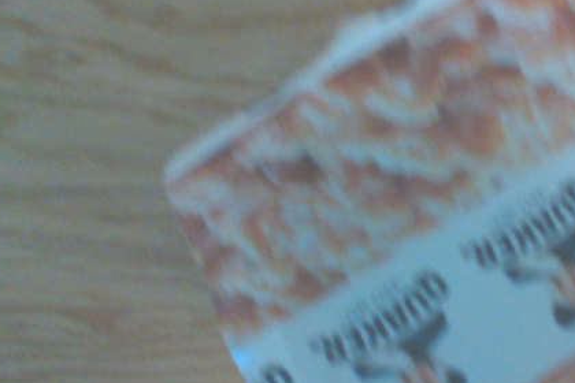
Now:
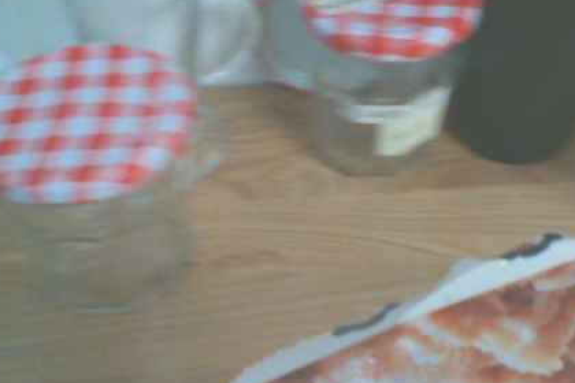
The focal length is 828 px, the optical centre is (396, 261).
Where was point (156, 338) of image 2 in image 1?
out of view
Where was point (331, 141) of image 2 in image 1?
out of view
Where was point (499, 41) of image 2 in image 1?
out of view
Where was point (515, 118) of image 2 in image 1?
out of view
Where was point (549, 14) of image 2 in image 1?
out of view
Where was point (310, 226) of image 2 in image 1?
out of view
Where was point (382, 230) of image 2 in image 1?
out of view
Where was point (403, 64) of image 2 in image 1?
out of view
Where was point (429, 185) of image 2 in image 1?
out of view
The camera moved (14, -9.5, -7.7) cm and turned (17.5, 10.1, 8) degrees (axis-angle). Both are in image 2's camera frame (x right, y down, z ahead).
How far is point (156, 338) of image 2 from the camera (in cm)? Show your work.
Same point in image 1: out of view, so can't triangulate
Depth by eye: about 37.2 cm
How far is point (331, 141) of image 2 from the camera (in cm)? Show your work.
Same point in image 1: out of view, so can't triangulate
Depth by eye: about 42.7 cm
